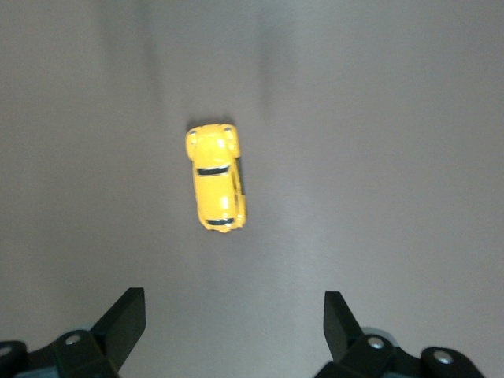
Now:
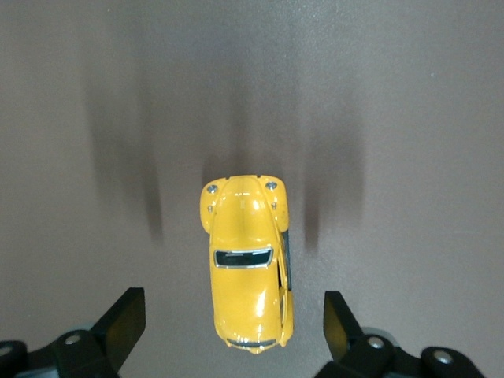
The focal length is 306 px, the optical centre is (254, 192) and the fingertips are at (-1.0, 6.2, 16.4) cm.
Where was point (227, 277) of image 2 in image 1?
[204, 181]
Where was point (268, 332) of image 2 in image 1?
[230, 212]
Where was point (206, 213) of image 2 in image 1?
[190, 147]
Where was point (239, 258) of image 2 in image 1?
[211, 171]
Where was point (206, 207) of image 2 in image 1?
[190, 143]
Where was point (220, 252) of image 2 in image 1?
[199, 168]
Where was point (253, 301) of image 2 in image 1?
[220, 195]
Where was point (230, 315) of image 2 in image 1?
[207, 205]
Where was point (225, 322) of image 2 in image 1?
[204, 210]
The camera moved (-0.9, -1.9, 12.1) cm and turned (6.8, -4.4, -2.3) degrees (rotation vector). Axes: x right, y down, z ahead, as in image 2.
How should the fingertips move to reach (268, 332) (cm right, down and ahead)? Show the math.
In image 1: (230, 212)
Lens distortion: small
Without the rotation = (230, 212) rotated by (-6.8, 4.4, 2.3) degrees = (252, 248)
Shift in y = 248 - 332 = -84 px
Pixels from centre = 248 - 192 = 56 px
Depth = (focal length * move down - pixels from centre * move ahead) / shift = (306 * (-1.9) - 56 * 12.1) / (-84) = (-581.4 - 677.6) / (-84) = -1259 / (-84) = 15.0 cm
Right of the camera = (x - centre x) * depth / focal length = (268 - 254) * 15.0 / 306 = 0.7 cm
Down from the camera = (y - centre y) * depth / focal length = (332 - 192) * 15.0 / 306 = 6.9 cm
From the fingertips = (right, down, depth) - fingertips = (0.7, 6.9, 15.0) - (-1.0, 6.2, 16.4) = (1.7, 0.7, -1.4) cm
Would the fingertips close on that exact spot? yes
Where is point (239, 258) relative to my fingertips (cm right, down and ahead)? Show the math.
In image 1: (211, 171)
Lens distortion: small
Without the rotation = (211, 171) rotated by (-6.8, 4.4, 2.3) degrees = (235, 206)
Shift in y = 206 - 258 = -52 px
Pixels from centre = 206 - 192 = 14 px
Depth = (focal length * move down - pixels from centre * move ahead) / shift = (306 * (-1.9) - 14 * 12.1) / (-52) = (-581.4 - 169.4) / (-52) = -750.8 / (-52) = 14.4 cm
Right of the camera = (x - centre x) * depth / focal length = (239 - 254) * 14.4 / 306 = -0.7 cm
Down from the camera = (y - centre y) * depth / focal length = (258 - 192) * 14.4 / 306 = 3.1 cm
From the fingertips = (right, down, depth) - fingertips = (-0.7, 3.1, 14.4) - (-1.0, 6.2, 16.4) = (0.3, -3.1, -2.0) cm
Would the fingertips close on that exact spot? no
